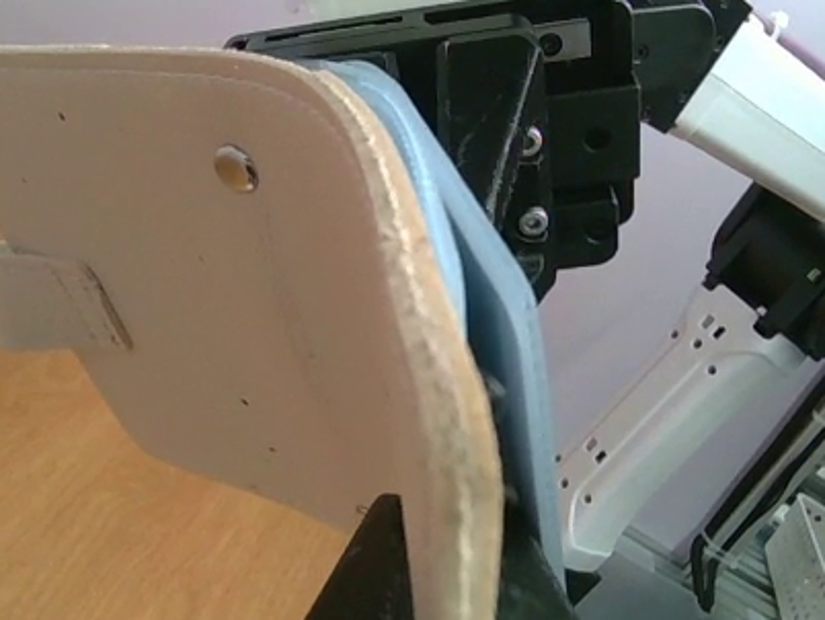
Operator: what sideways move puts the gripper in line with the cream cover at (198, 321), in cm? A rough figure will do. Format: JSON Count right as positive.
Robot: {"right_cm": -4}
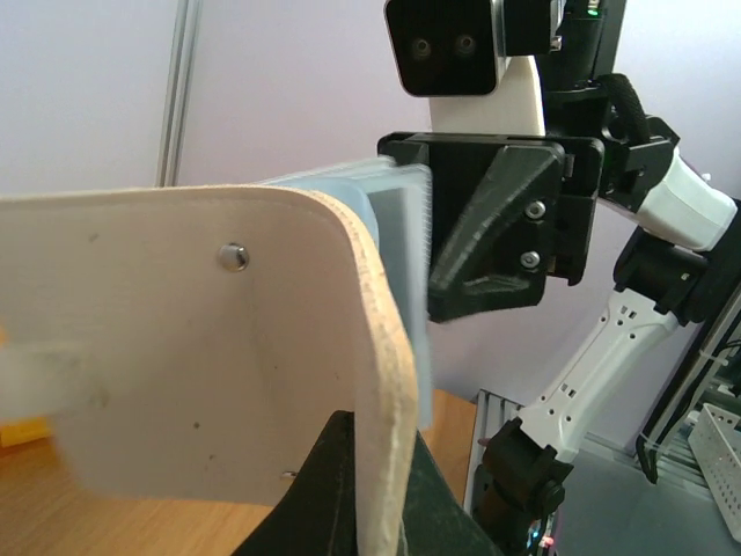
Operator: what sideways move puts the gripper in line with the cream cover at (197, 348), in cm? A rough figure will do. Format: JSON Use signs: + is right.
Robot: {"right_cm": -5}
